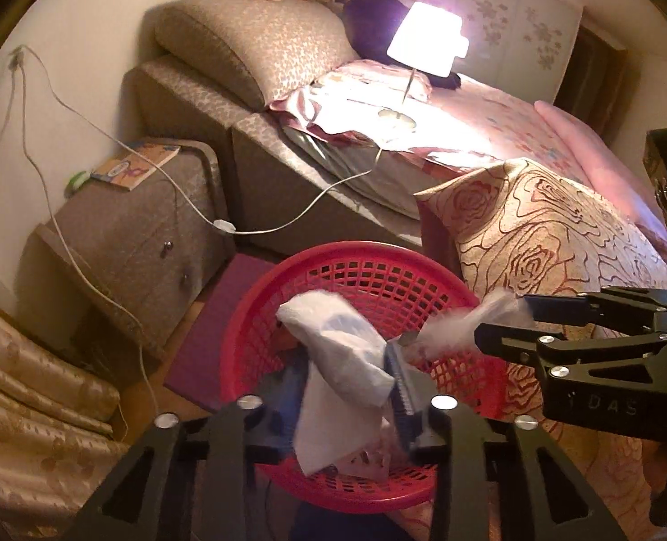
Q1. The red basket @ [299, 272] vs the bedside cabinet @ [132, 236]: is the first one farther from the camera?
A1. No.

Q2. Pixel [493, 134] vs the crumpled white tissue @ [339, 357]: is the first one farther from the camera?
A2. Yes.

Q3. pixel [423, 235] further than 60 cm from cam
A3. No.

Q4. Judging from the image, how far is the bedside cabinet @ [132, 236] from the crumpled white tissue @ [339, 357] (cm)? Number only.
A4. 58.4

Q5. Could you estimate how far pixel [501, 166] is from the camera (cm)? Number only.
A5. 30.7

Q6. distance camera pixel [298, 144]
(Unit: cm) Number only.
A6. 64.5

